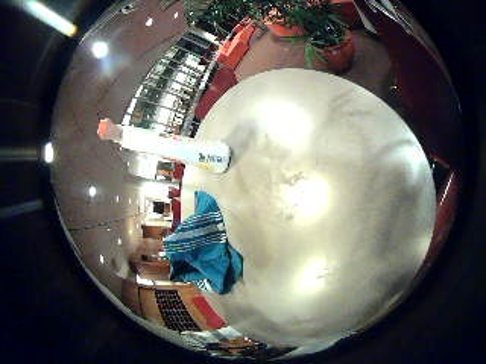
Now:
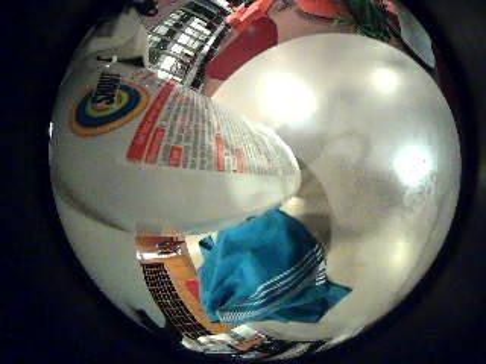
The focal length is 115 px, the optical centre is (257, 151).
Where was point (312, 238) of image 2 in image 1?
[217, 208]
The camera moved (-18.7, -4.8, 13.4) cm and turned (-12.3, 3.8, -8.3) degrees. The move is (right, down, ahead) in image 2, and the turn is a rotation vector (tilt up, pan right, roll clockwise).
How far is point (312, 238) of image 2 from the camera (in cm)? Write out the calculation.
In image 1: (217, 208)
Lens distortion: too large to triangulate
Depth by eye ≈ 11.1 cm
